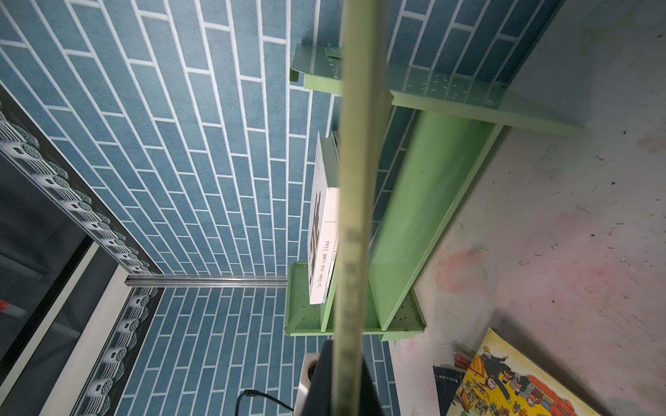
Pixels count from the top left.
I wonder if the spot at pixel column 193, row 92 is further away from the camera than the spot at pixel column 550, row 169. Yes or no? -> yes
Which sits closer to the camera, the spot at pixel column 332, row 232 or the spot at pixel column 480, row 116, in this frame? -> spot at pixel column 480, row 116
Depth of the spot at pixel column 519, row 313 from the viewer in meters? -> 0.362
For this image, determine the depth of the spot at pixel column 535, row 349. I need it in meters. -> 0.335
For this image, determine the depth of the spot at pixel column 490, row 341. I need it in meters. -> 0.354
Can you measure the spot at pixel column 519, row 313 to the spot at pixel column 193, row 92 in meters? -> 0.637
